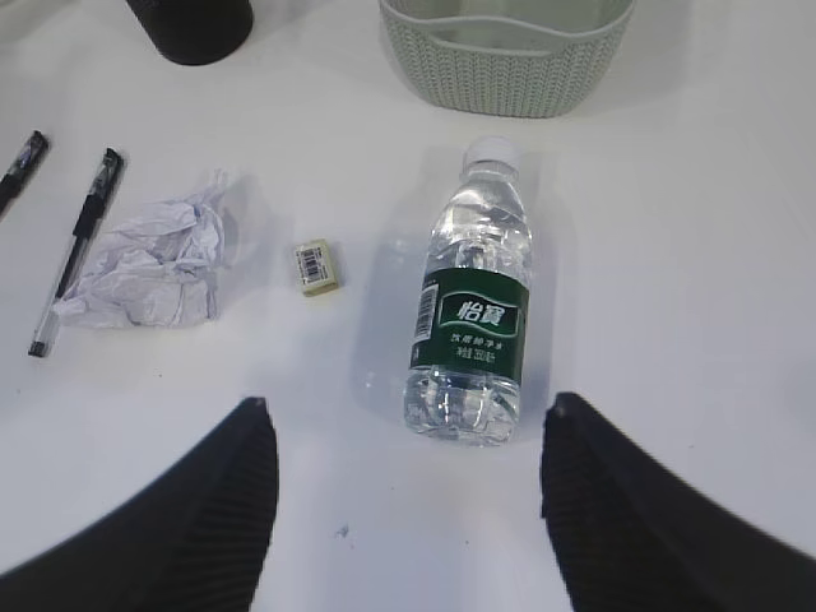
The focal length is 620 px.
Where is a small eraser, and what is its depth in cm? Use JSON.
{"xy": [313, 255], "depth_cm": 39.0}
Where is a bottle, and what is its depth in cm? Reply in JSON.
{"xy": [463, 398], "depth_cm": 30.5}
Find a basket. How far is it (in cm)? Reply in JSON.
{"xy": [508, 58], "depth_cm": 35.8}
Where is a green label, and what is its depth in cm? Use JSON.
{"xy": [472, 321], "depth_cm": 31.5}
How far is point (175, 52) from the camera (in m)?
0.465
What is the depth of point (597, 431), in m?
0.099
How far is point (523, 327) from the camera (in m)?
0.331
